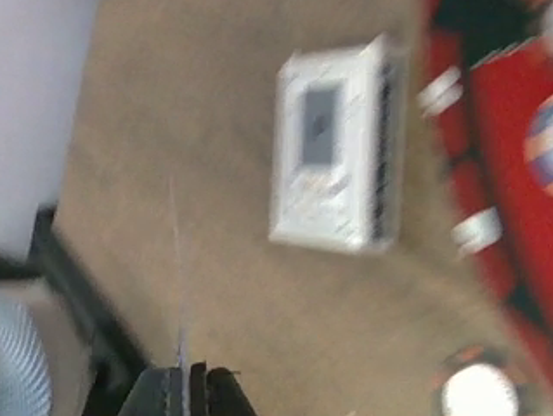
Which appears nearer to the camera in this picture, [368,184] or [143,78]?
[368,184]

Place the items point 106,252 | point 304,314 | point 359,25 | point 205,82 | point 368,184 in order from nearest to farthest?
point 368,184 < point 359,25 < point 304,314 < point 205,82 < point 106,252

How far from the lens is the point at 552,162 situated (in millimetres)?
251

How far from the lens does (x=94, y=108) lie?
1.934 ft

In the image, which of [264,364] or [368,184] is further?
[264,364]

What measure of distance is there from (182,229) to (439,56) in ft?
0.751

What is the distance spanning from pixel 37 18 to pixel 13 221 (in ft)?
0.725

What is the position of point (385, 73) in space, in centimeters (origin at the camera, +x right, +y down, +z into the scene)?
(4.8, -6.0, 30.5)

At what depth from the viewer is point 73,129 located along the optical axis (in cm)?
63.0

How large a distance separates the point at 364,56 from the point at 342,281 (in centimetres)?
10.9

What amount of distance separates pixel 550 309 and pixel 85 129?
0.456 metres

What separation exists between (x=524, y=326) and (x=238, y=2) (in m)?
0.255

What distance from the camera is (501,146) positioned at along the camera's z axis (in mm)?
270

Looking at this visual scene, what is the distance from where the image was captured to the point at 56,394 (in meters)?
0.217

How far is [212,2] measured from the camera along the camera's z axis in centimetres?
44.0

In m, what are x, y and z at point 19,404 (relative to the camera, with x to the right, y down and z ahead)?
(-0.088, 0.068, 0.226)

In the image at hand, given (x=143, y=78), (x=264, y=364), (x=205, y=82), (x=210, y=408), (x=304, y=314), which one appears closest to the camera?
(x=210, y=408)

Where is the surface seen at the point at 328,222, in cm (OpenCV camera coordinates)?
(2.3, 0.6, 32.1)

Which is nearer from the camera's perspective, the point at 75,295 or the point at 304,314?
the point at 304,314

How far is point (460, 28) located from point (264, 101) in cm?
13.5

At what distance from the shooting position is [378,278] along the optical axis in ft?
1.057

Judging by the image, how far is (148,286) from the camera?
1.641 feet

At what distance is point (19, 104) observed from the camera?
0.655 meters
